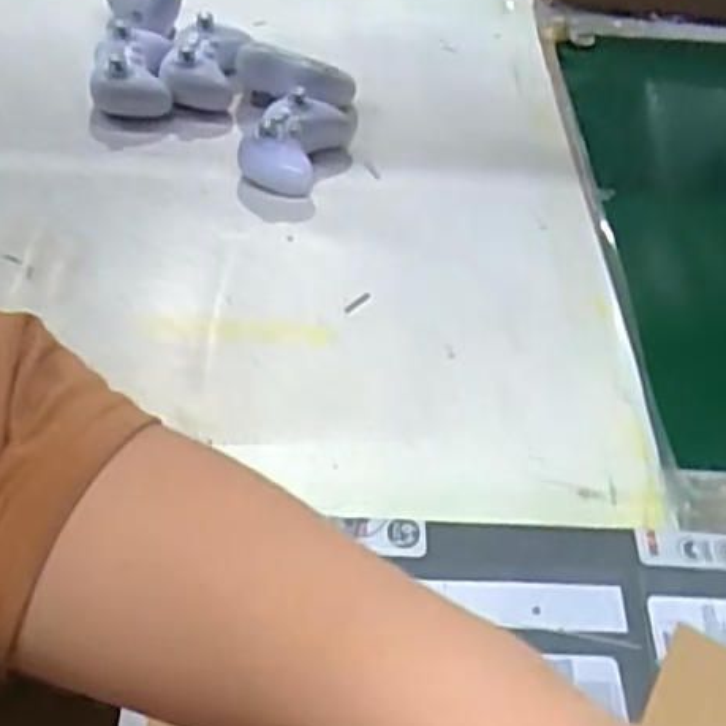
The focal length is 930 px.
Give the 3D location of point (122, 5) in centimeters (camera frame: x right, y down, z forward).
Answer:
(-25.6, -37.9, 99.5)

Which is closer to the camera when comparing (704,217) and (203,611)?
(203,611)

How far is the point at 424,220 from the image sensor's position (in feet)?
2.56

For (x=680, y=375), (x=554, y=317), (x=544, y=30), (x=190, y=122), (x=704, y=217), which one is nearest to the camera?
(x=554, y=317)

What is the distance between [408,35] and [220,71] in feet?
0.80

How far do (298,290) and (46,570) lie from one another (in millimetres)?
490

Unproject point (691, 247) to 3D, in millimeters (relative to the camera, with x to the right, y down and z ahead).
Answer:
(518, -181, 1502)

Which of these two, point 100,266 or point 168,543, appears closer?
point 168,543

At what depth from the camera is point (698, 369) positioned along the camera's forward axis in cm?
168.4

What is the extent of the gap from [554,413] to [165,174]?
0.41 m

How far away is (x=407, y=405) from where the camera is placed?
0.66 meters

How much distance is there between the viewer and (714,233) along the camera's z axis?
4.843ft

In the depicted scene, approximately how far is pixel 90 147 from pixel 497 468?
490mm

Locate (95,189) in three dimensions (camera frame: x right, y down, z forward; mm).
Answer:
(-232, -150, 805)

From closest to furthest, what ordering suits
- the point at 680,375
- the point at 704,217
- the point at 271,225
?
the point at 271,225 < the point at 704,217 < the point at 680,375

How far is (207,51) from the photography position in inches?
35.67

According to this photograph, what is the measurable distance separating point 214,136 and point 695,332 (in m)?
1.07

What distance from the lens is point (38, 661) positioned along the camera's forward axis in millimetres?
253

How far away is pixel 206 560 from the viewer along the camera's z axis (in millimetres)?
224

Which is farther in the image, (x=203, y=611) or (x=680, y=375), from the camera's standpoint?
(x=680, y=375)

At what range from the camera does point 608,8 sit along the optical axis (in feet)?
3.63

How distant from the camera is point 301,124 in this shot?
0.83m

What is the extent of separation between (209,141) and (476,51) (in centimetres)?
31.8
